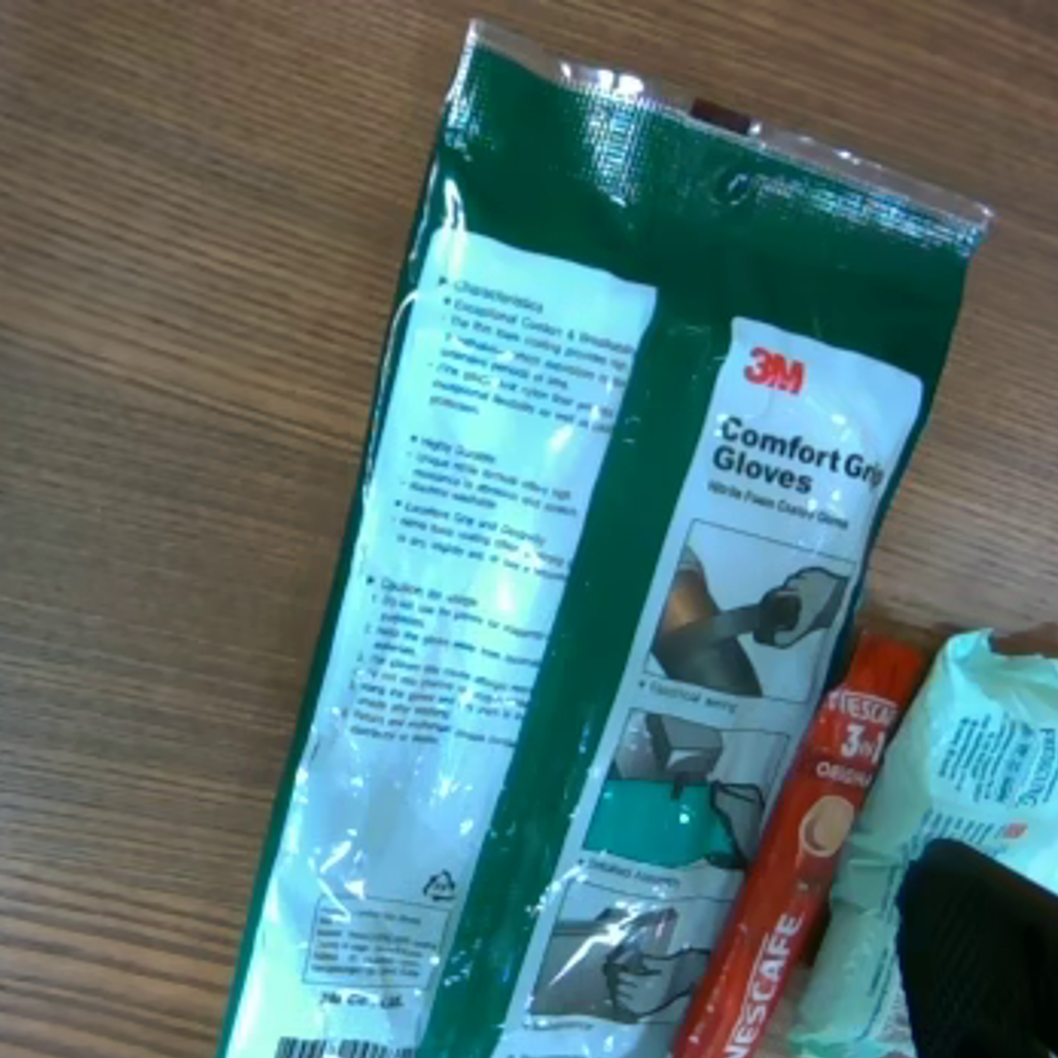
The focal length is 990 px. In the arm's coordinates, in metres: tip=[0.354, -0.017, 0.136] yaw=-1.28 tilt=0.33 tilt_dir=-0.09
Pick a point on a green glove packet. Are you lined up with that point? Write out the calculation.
Green glove packet: at (641, 611)
Spot straight below the gripper: (315, 597)
Gap right in the image ~ 0.077 m
Gap up in the image ~ -0.001 m
Image right, in the arm's axes = (cos(yaw), sin(yaw)) = (cos(-1.28), sin(-1.28)) = (0.287, -0.958)
Image up, in the arm's axes = (-sin(yaw), cos(yaw)) = (0.958, 0.287)
Move = gap right * image right + gap up * image up = 0.077 * (0.287, -0.958) + (-0.001) * (0.958, 0.287) = (0.021, -0.074) m
New position = tip + move = (0.354, -0.017) + (0.021, -0.074) = (0.375, -0.091) m
Length of the move = sqrt(0.021**2 + (-0.074)**2) = 0.077 m
Lined up (within 0.02 m)? 0.077 >= 0.02, so no
